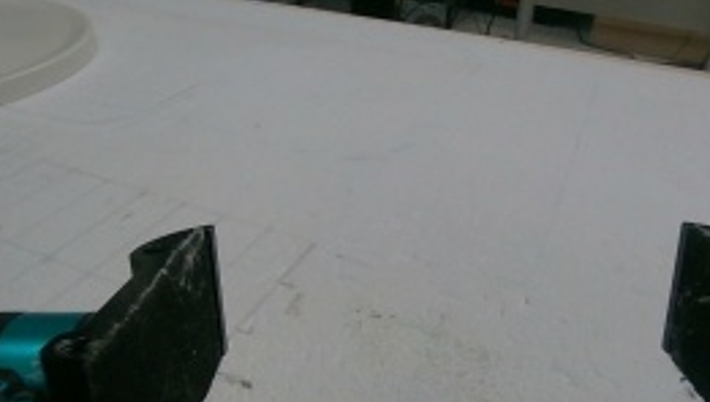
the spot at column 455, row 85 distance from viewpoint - 34.1cm.
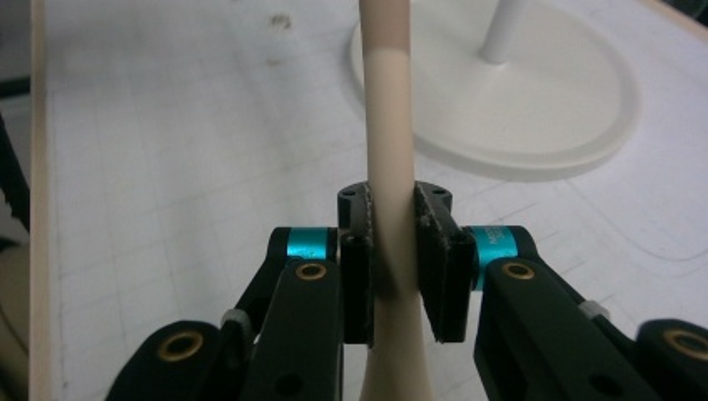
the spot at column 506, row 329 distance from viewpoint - 6.0cm.
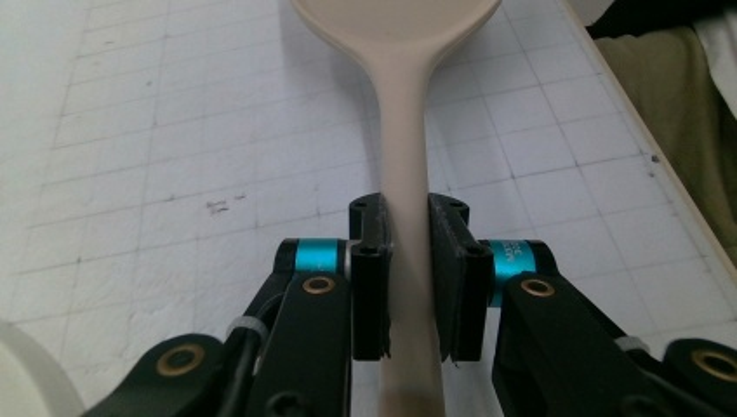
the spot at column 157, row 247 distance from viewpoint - 14.3cm.
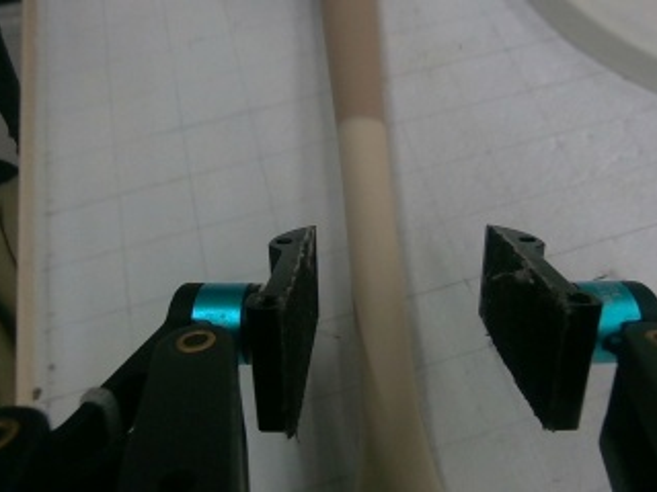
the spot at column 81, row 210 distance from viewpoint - 14.6cm.
